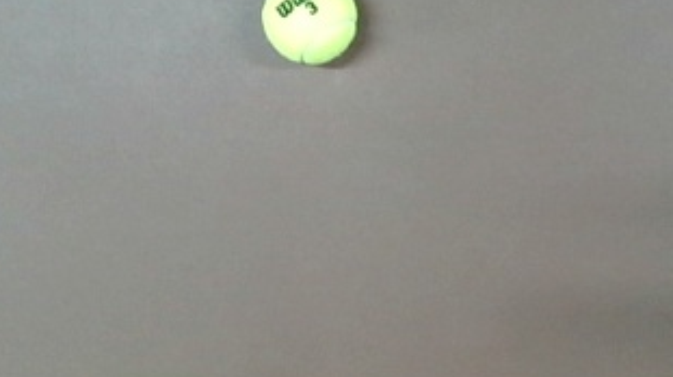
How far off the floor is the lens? approx. 670 mm
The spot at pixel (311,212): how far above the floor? approx. 0 mm
